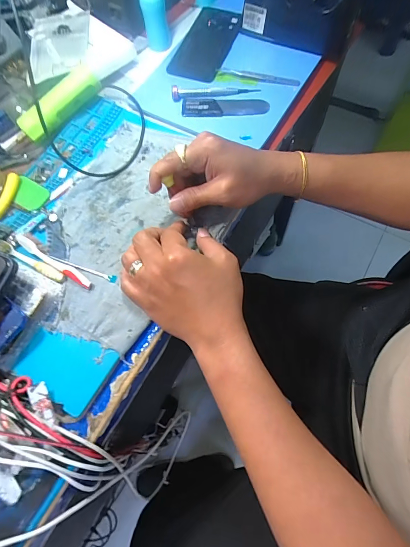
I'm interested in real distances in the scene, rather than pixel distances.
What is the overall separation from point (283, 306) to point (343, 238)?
0.864m

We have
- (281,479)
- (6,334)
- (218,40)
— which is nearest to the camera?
(281,479)

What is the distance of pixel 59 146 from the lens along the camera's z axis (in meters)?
0.432

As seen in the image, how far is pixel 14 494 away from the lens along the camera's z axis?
0.927ft

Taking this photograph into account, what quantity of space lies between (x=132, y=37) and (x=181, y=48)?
0.094 meters

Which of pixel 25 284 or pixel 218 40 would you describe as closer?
pixel 25 284

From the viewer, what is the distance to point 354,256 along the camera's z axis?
1312mm

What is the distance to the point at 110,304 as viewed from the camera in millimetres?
339

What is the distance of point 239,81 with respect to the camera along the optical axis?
0.454 meters

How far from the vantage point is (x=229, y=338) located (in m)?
0.289

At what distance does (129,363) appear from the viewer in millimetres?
326

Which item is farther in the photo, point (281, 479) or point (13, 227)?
point (13, 227)

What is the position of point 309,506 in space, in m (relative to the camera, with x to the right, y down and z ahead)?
(0.077, 0.172, 0.235)

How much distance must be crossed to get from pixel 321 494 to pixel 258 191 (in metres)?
0.278

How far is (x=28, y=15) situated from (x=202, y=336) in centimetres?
58.4

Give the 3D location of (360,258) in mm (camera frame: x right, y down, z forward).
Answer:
(643, -64, 1315)

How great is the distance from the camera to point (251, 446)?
26.1 centimetres

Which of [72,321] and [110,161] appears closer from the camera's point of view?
[72,321]

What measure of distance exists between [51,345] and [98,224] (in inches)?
5.82

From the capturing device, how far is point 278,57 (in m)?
0.536

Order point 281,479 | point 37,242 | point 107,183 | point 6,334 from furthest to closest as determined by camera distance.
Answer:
1. point 107,183
2. point 37,242
3. point 6,334
4. point 281,479

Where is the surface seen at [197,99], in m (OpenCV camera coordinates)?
(-0.011, -0.244, 0.444)

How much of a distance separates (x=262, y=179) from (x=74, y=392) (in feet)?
0.954
